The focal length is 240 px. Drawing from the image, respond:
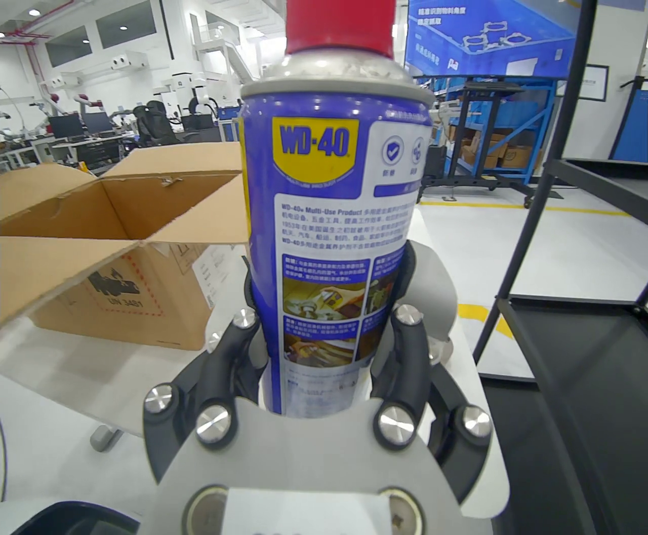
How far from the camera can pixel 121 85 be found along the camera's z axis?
15.696 feet

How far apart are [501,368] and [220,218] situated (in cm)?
115.7

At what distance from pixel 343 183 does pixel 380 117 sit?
0.02 metres

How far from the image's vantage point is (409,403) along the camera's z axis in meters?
0.06

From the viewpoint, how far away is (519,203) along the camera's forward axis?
218.7cm

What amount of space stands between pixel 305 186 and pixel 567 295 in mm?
1803

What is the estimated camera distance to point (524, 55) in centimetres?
169.7

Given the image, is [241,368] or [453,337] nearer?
[241,368]

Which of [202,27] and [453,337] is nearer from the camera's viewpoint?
[453,337]

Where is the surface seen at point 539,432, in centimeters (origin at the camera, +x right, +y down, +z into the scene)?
(70.0, 51.1, 65.5)

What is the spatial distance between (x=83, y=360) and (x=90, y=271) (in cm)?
21.6

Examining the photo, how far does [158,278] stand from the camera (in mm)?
238

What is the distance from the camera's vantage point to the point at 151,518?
4.4 cm

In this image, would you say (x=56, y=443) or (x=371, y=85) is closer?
(x=371, y=85)

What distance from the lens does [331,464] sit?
5.1cm

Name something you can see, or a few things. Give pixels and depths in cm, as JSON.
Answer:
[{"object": "box", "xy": [117, 243], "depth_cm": 20.5}, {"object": "can", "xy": [329, 213], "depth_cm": 6.7}]

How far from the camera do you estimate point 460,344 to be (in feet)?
0.94

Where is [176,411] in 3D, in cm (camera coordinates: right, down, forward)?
(-3.8, 4.2, 6.7)
